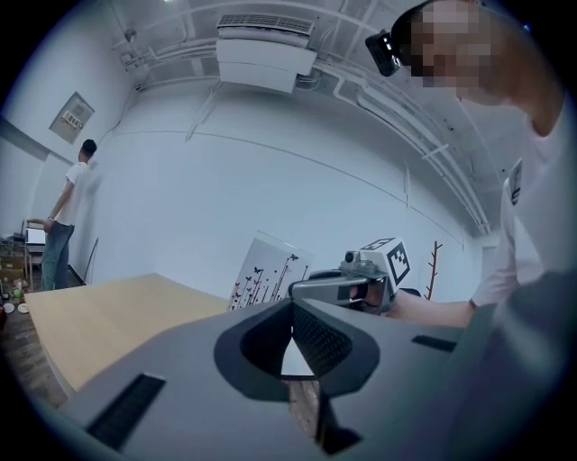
[request] distance camera the spot at pixel [288, 147]
In meters, please. A rough figure will do.
[reply] 1.18
[request] Depth estimate for the spot at pixel [331, 171], please. In meters, please. A rough figure will do.
[reply] 1.23
[request] Report the depth value at the spot at pixel [324, 194]. In meters, please. A rough figure will do.
[reply] 1.19
[request] For the spot at pixel [305, 149] and the spot at pixel [347, 270], whose distance to the camera is larger?
[reply] spot at pixel [305, 149]
[request] Along the viewing direction, how far away is the spot at pixel [291, 198] in meters? A rough figure will do.
[reply] 1.13
[request] Camera-to-spot at pixel [297, 205] range in meters? A rough figure will do.
[reply] 1.13
[request] How far apart are the spot at pixel [297, 205] and the spot at pixel [331, 171] in real space, point to point in meters? A rough figure will do.
[reply] 0.51
